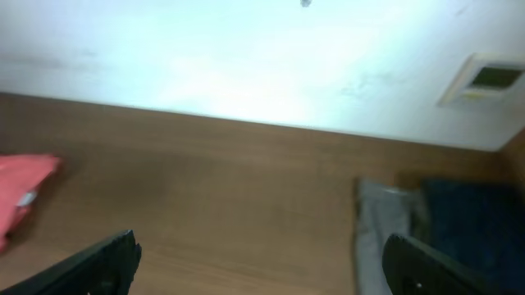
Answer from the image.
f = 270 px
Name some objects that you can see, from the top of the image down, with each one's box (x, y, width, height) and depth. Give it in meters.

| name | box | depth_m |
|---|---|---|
| white electrical wall box | [439, 53, 86, 58] | 0.572 |
| red plastic bag | [0, 155, 60, 97] | 0.577 |
| gray cloth | [355, 179, 75, 116] | 0.562 |
| dark blue cloth | [422, 179, 103, 115] | 0.488 |

